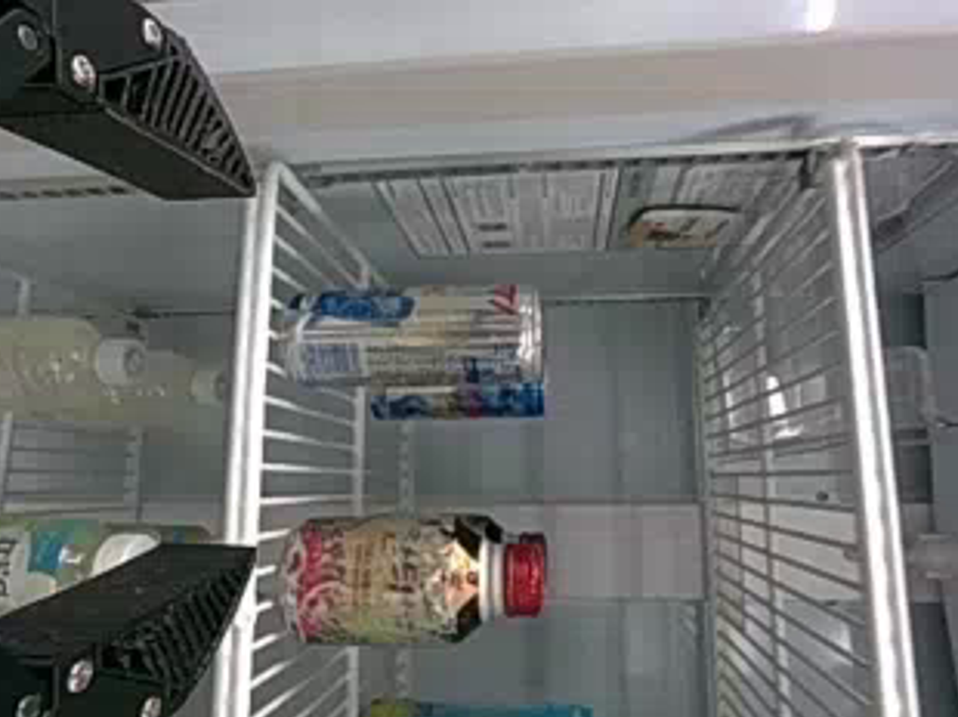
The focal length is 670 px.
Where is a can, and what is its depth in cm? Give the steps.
Location: (431, 335)
Opposite edges: (285, 335), (539, 335)
Size in the image = 539 - 285 = 254 px
True size: about 13.1 cm
Distance from the camera = focal length * true size / size in the image = 670 * 13.1 / 254 = 34.6 cm
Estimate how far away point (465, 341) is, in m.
0.338
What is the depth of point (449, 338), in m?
0.339
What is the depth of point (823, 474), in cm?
33.2
